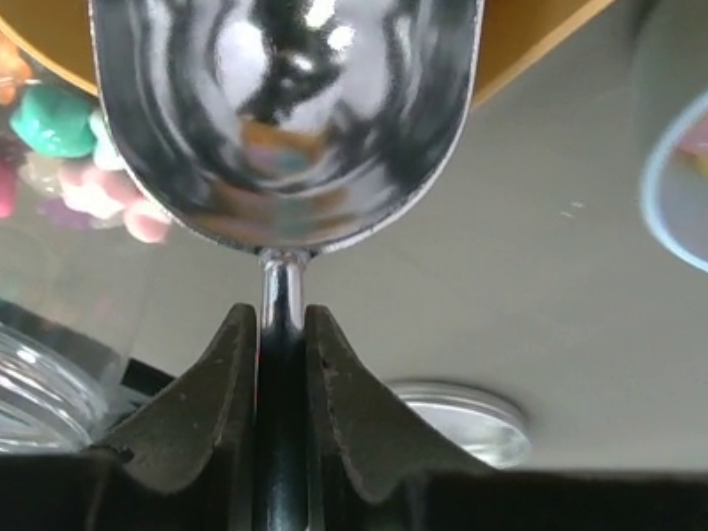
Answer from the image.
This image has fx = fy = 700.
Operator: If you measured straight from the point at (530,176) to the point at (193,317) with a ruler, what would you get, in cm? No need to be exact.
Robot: around 17 cm
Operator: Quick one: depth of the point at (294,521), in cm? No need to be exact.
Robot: around 11 cm
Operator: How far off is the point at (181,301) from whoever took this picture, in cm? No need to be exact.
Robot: around 30 cm
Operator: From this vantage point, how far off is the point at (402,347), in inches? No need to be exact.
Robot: around 12 in
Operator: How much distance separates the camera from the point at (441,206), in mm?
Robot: around 223 mm
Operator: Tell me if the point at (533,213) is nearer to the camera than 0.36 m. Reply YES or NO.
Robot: YES
